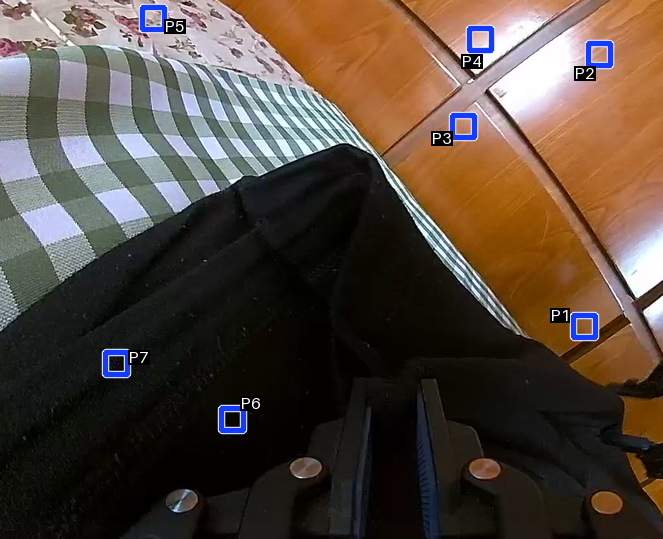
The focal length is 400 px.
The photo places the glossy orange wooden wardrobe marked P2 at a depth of 38.4 cm.
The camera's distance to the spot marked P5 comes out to 24.4 cm.
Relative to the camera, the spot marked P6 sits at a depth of 11.1 cm.
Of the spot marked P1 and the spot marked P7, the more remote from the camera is the spot marked P1.
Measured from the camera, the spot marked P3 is 48.0 cm away.
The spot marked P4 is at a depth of 43.6 cm.
